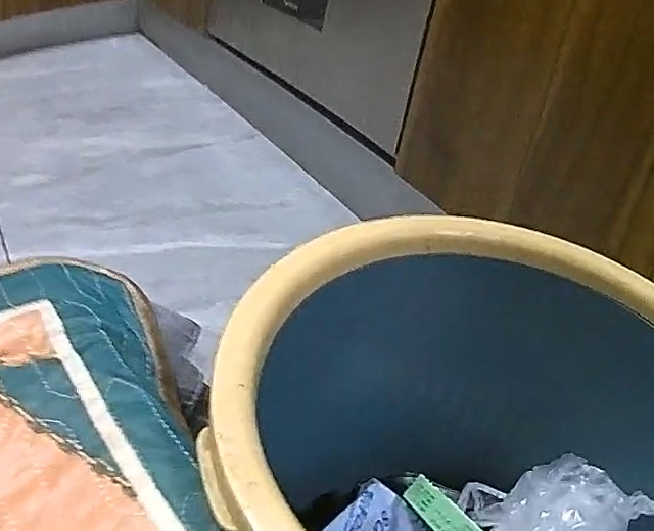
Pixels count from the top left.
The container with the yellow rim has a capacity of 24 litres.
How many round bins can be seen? There is one round bin.
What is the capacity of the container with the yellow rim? 24 litres
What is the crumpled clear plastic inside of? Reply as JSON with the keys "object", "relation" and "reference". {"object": "crumpled clear plastic", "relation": "in", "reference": "round bin with a yellow rim"}
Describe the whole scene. A round container with a yellow rim and a dark blue-grey inside stands in front of wood and grey panels, with some wrappers and clear plastic at the bottom. To its left is a quilted fabric item in teal, orange and white. Behind them is a pale grey floor with a marble-like pattern.
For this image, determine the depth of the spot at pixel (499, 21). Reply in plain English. The z-distance from the camera to the spot at pixel (499, 21) is 55.9 centimeters.
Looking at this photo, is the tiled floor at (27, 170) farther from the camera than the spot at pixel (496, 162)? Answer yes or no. yes
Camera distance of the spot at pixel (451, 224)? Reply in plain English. Along the camera's viewing axis, the spot at pixel (451, 224) is 33.1 centimeters out.
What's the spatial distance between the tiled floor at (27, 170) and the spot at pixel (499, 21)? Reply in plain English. In the real scene, the tiled floor at (27, 170) and the spot at pixel (499, 21) are separated by 70.4 centimeters, point to point.
